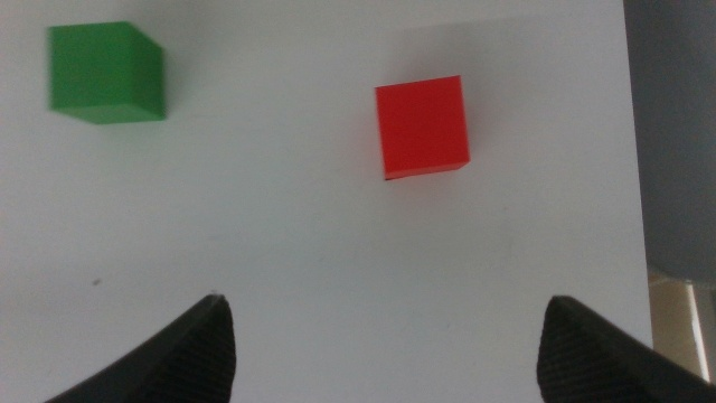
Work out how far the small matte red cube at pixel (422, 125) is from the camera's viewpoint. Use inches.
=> Roughly 11.4 inches.
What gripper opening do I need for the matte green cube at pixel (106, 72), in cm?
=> About 7.0 centimeters, judging by the image.
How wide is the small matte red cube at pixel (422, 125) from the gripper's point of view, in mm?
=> 50 millimeters
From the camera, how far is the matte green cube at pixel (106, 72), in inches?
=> Around 11.6 inches.
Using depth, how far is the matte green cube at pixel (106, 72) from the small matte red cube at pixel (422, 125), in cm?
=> Approximately 18.5 centimeters.
